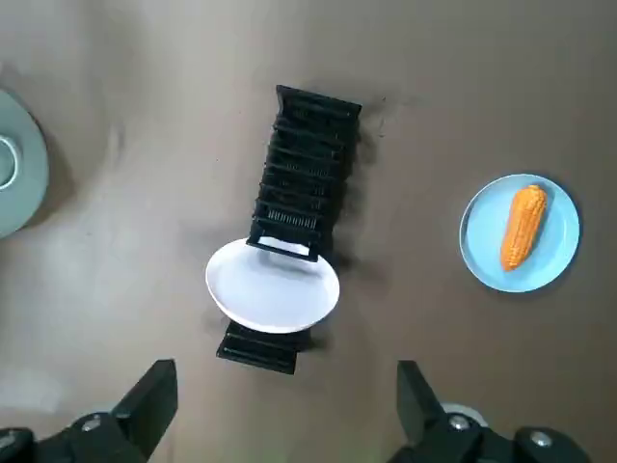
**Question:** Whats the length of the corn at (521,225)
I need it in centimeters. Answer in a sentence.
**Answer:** A ruler laid along the corn at (521,225) would read about 13.2 cm.

